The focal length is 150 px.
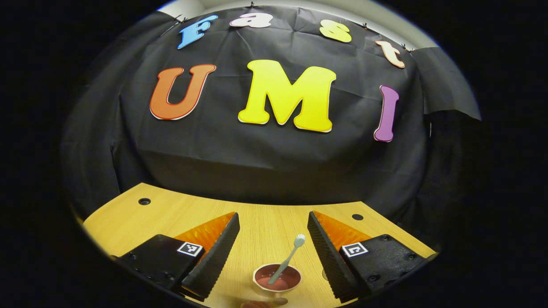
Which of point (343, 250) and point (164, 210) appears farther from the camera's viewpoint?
point (164, 210)

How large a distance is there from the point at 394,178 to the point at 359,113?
0.435 metres

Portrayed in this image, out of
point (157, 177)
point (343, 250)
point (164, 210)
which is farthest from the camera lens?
point (157, 177)

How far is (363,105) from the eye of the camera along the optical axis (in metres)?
0.466

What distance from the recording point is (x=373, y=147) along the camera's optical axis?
50.7cm

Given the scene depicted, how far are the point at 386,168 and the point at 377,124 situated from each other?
0.817 feet

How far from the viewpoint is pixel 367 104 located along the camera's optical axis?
0.464 metres

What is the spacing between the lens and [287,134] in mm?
479

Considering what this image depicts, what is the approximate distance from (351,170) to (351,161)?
0.047m

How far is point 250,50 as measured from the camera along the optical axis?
419 millimetres

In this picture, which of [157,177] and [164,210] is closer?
[164,210]

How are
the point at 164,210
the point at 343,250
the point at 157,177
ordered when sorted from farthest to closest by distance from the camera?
the point at 157,177
the point at 164,210
the point at 343,250

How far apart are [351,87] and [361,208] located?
59.0 cm

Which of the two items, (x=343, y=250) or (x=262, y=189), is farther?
(x=262, y=189)

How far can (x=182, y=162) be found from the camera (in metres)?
0.457

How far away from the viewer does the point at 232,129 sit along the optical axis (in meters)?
0.463

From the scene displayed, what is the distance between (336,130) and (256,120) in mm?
294

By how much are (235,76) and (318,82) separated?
305 millimetres

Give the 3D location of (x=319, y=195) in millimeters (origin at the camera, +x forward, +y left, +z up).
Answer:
(547, -186, -196)

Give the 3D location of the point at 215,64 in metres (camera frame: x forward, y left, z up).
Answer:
(0.424, 0.231, 0.401)

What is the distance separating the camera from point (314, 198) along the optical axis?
21.56 inches

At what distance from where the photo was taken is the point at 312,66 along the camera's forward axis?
43.7 centimetres

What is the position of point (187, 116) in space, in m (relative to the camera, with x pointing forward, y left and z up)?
(0.437, 0.315, 0.157)
